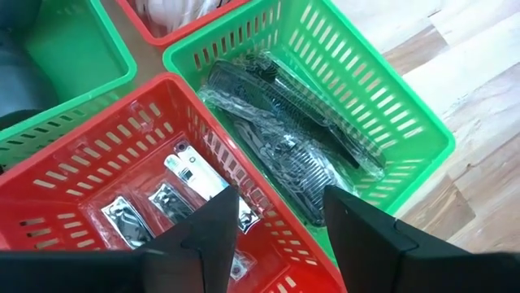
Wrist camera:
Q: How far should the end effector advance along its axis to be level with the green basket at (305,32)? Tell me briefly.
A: Looks like 11.7 cm.
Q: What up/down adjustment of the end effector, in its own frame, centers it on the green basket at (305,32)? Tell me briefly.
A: Shift 7.0 cm up to line up.
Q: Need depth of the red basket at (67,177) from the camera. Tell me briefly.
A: Approximately 14.9 cm.
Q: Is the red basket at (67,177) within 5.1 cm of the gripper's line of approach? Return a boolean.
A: False
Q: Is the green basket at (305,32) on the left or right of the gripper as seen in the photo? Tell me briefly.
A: Right, no doubt.
